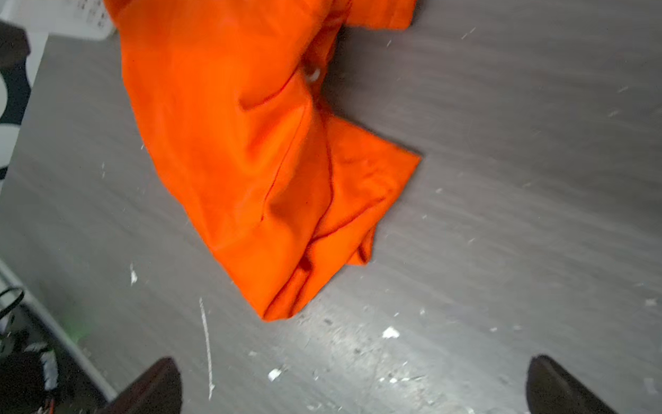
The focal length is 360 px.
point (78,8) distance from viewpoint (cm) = 38.0
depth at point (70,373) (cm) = 41.6
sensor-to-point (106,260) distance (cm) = 40.9
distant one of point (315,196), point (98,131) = point (98,131)
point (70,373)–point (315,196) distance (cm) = 35.1
